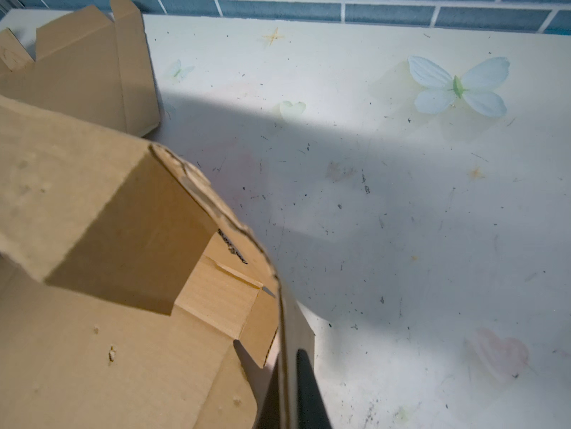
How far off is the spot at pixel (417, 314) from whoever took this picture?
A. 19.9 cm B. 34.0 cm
A
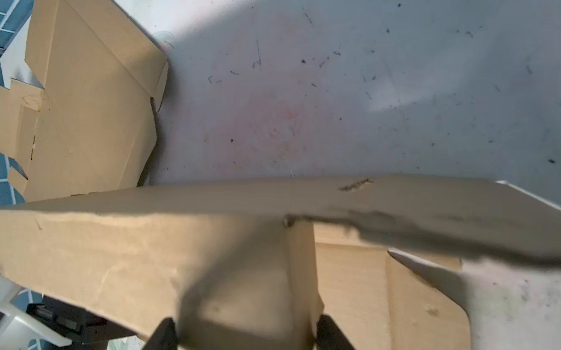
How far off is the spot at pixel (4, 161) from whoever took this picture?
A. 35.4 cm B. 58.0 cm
B
